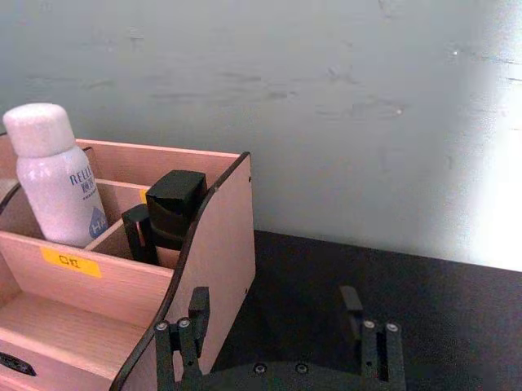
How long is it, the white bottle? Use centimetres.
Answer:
Around 10.1 centimetres.
